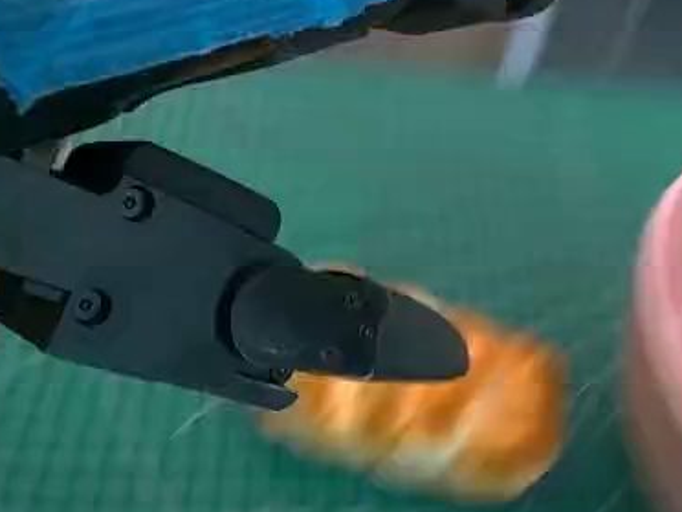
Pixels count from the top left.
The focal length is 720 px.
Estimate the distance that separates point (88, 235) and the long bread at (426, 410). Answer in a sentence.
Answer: The Euclidean distance from point (88, 235) to the long bread at (426, 410) measures 0.166 m.
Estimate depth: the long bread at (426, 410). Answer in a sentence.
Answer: The long bread at (426, 410) appears at a camera distance of 0.231 m.
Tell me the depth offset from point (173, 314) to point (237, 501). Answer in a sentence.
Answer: Taking point (173, 314) as the reference, point (237, 501) is farther away by 0.161 m.
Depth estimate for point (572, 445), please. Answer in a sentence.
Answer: The picture puts point (572, 445) at a depth of 0.269 m.
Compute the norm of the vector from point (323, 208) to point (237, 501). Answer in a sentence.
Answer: Point (237, 501) lies at a distance from point (323, 208) of about 0.135 m.
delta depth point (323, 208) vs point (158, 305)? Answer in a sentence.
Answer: The distance from the camera to point (323, 208) minus the distance to point (158, 305) comes out to 0.244 m.
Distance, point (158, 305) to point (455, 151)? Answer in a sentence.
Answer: From point (158, 305) to point (455, 151) it is 0.290 m.
